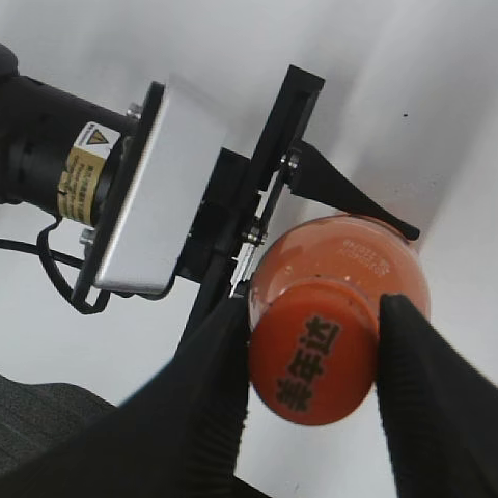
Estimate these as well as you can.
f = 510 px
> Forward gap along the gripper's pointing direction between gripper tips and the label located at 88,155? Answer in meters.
0.121 meters
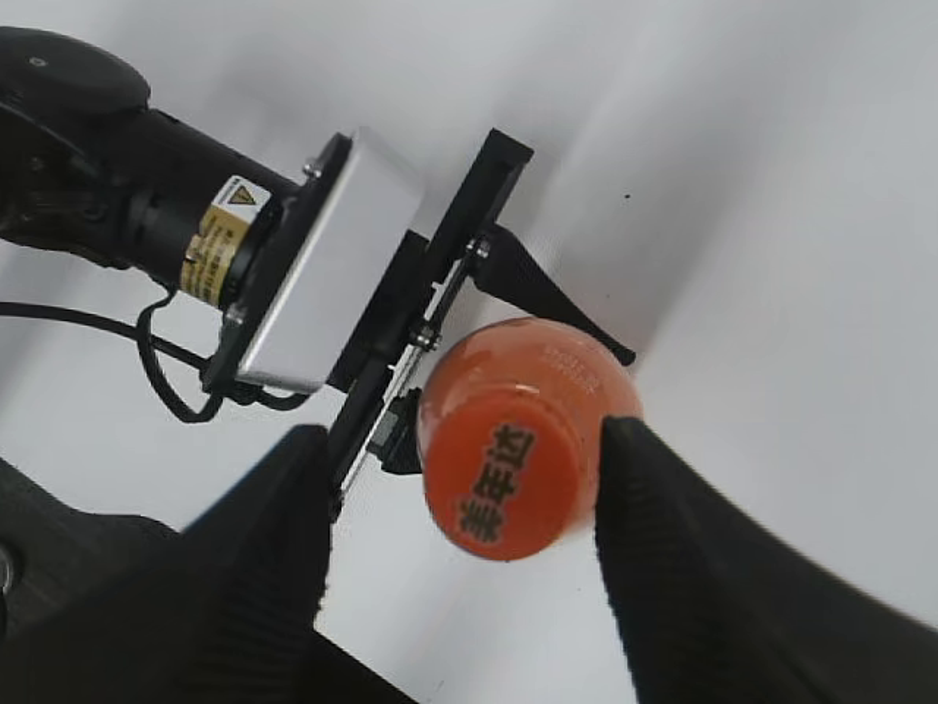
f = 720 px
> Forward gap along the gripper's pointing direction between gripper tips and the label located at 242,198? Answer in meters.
0.151 meters
